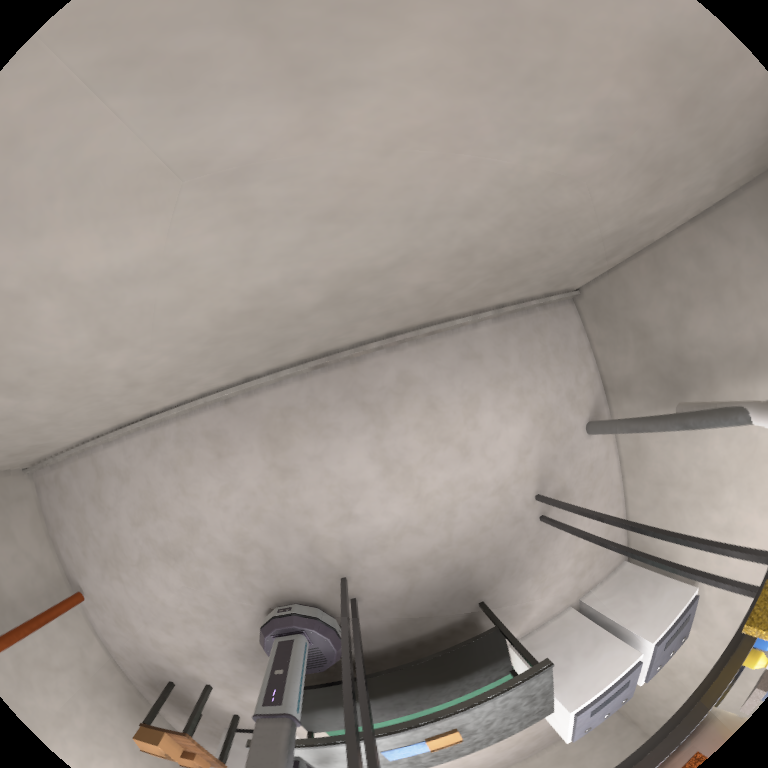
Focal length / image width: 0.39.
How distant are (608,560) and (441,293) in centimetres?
280.0

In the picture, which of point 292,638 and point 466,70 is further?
point 292,638

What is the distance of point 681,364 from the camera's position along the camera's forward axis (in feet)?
4.12

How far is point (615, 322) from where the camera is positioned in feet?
5.75

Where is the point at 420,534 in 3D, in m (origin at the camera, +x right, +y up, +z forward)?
(0.230, -0.949, 1.711)

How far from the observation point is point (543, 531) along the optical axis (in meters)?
1.82

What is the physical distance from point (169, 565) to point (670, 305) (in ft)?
12.41

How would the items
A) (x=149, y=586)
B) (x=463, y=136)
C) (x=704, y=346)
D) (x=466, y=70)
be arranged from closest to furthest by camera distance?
(x=466, y=70), (x=463, y=136), (x=704, y=346), (x=149, y=586)

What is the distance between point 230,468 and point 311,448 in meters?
0.54

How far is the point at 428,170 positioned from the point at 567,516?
241.1 centimetres

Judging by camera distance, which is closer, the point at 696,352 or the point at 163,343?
the point at 163,343

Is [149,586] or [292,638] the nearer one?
[292,638]

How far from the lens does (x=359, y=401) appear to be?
1.77 meters

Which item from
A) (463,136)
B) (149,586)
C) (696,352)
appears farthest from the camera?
(149,586)

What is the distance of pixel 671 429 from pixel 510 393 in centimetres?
114.6

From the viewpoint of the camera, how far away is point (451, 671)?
1.27m

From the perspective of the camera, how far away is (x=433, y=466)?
5.839 feet

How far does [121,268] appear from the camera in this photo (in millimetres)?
393

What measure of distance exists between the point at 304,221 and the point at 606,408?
2590 mm

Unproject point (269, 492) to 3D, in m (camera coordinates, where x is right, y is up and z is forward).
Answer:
(-0.689, -0.653, 1.627)

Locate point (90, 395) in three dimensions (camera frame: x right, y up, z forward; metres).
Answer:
(-1.221, -0.048, 0.813)

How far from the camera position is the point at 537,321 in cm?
202.7

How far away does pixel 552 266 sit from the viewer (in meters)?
1.30
